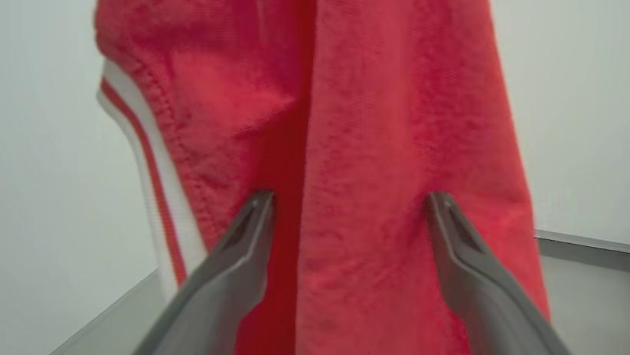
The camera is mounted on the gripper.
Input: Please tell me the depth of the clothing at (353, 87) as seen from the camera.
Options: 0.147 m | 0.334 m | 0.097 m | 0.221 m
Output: 0.097 m
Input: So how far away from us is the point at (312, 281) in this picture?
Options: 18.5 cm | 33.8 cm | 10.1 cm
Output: 10.1 cm
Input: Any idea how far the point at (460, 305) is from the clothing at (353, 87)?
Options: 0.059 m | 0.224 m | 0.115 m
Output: 0.059 m
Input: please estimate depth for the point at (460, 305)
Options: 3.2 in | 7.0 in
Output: 3.2 in
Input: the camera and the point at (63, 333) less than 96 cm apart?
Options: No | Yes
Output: Yes
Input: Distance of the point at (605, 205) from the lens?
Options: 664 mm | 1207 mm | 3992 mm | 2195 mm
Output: 664 mm
